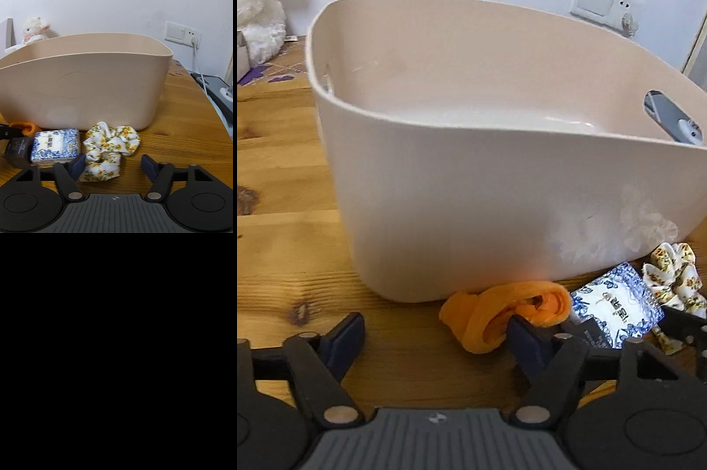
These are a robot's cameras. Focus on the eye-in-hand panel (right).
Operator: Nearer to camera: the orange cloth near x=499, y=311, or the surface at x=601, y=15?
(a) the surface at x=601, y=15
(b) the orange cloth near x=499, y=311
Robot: b
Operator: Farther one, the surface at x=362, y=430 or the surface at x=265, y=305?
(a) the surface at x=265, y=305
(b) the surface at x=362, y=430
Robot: a
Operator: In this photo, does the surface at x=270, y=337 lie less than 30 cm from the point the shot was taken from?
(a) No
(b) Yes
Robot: b
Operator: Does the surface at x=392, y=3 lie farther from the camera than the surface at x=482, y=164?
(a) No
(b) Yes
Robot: b
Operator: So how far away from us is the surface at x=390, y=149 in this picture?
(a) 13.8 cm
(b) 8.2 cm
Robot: b
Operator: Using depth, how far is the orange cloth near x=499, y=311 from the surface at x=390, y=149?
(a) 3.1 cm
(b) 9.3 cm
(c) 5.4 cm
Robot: b
